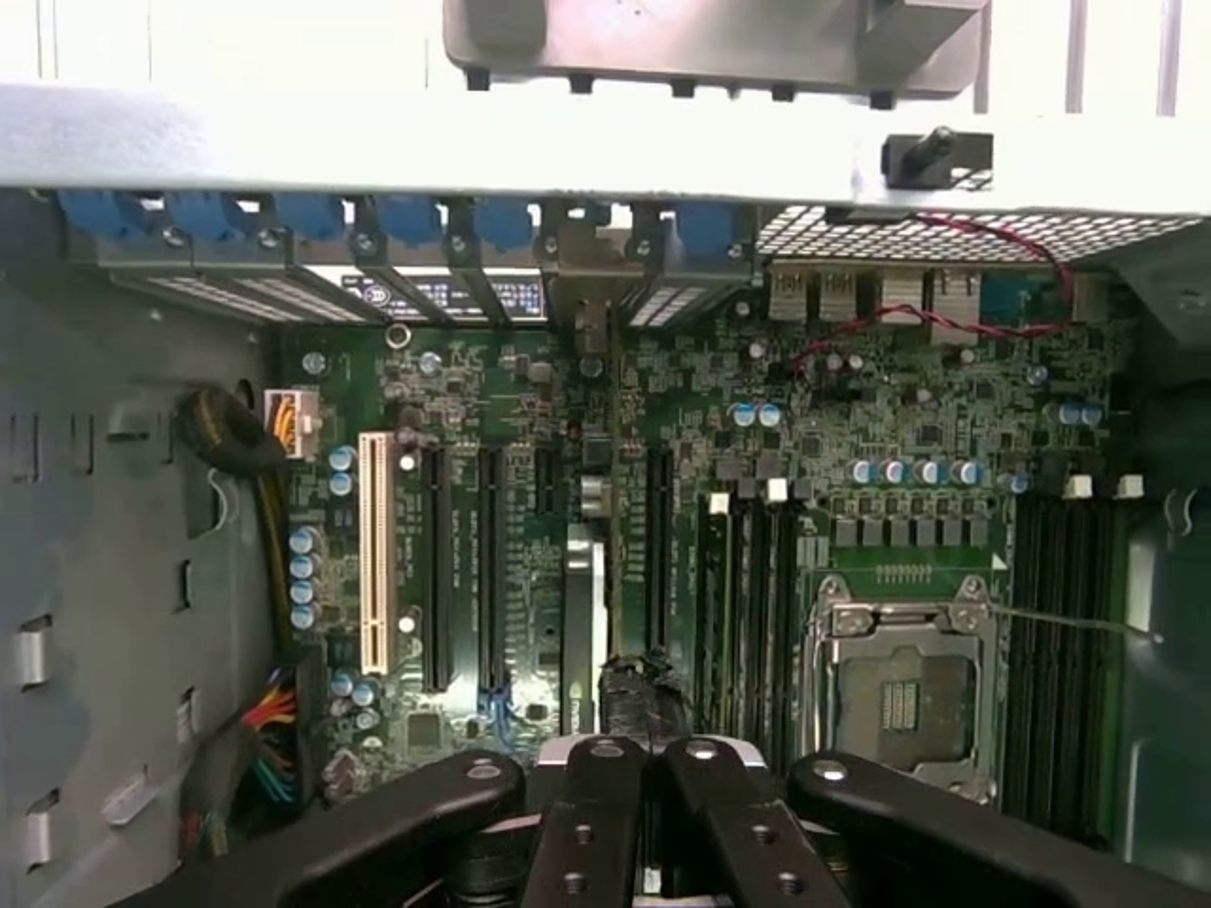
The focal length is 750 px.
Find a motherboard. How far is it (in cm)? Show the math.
Location: (532, 506)
Endpoints: (293, 549), (1014, 545)
Apparent span = √((1014 - 293)² + (549 - 545)²) = 721 px
Physical span ≈ 27.1 cm
Depth = focal length × physical span / apparent span = 750 × 27.1 / 721 = 28.2 cm
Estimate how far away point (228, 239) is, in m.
0.159
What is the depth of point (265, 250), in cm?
16.1
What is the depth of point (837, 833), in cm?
9.6
